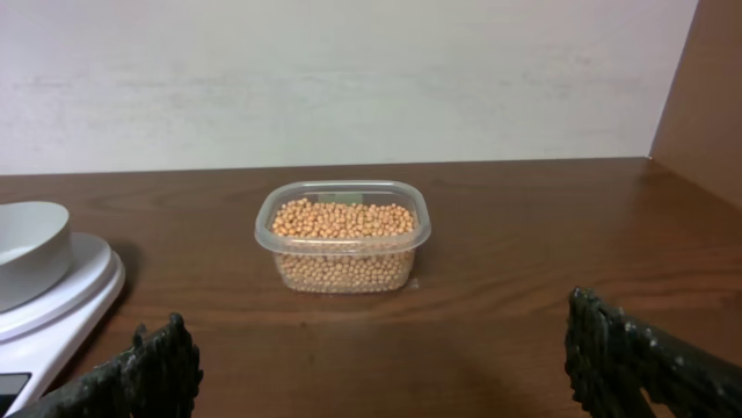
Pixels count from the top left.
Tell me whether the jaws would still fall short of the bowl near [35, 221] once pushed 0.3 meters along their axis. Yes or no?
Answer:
No
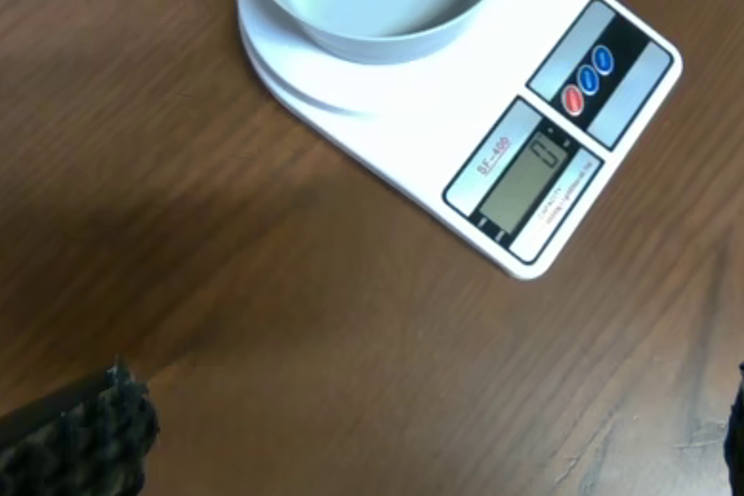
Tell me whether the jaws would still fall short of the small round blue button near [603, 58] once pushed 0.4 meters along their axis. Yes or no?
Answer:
No
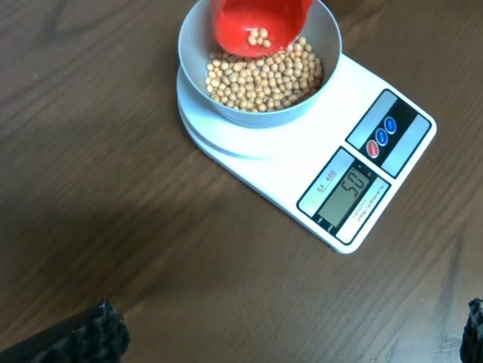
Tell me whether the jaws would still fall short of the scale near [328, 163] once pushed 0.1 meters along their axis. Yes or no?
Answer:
Yes
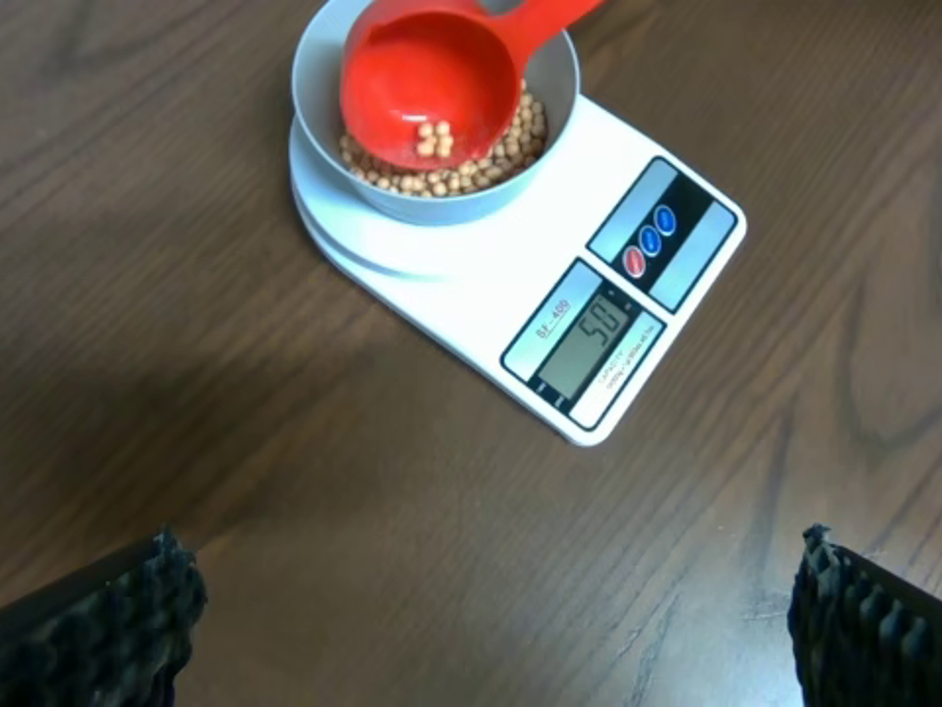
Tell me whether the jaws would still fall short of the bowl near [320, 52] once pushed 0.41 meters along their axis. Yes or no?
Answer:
No
